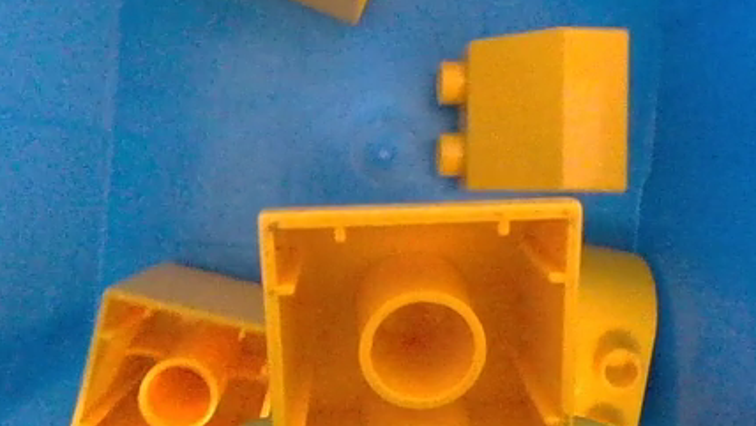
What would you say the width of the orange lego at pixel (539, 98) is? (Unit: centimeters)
Roughly 3.6 cm
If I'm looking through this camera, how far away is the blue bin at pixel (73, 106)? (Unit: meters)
Roughly 0.140 m
